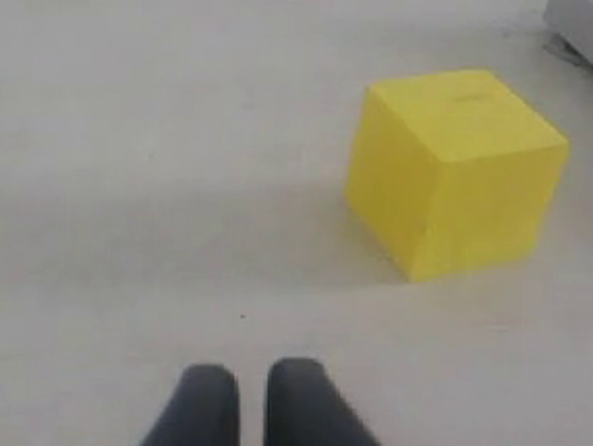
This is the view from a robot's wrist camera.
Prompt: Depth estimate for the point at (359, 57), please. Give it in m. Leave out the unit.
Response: 0.553

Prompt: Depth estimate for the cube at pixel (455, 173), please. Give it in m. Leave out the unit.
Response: 0.377

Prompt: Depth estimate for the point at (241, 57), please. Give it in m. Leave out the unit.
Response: 0.532

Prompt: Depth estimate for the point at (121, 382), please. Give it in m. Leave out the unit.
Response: 0.338

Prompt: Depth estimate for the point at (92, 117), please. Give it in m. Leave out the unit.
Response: 0.463

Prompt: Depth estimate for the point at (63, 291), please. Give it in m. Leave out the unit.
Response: 0.368

